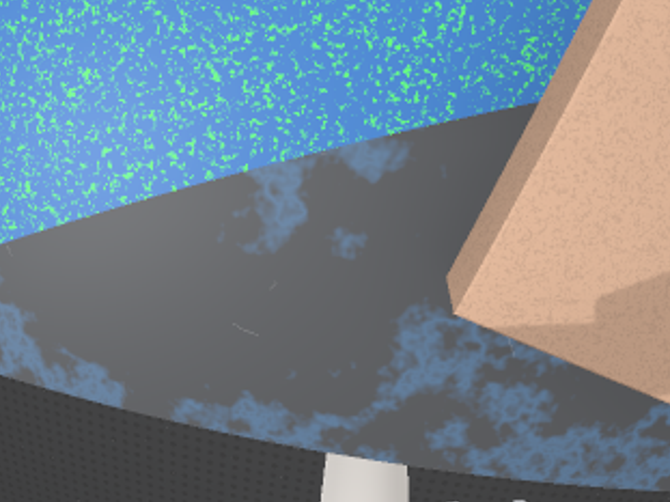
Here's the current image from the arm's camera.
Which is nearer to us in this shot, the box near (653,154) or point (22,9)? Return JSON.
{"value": "box near (653,154)"}

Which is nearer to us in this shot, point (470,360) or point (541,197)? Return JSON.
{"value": "point (541,197)"}

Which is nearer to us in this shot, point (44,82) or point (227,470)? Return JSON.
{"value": "point (44,82)"}

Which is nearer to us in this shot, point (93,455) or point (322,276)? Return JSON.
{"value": "point (322,276)"}

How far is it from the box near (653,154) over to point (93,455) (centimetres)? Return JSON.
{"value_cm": 131.4}

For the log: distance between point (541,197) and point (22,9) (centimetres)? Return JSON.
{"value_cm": 16.9}

